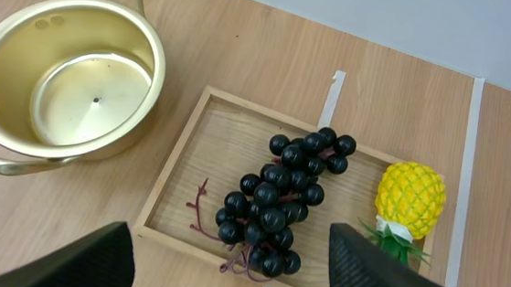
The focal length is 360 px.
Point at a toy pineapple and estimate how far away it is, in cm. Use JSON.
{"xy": [411, 189], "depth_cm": 30.4}
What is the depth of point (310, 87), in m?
0.409
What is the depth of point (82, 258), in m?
0.086
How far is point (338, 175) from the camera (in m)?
0.362
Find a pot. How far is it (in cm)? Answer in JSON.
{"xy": [70, 70], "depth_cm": 38.2}
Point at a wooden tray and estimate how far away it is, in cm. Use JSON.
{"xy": [223, 143], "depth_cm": 36.4}
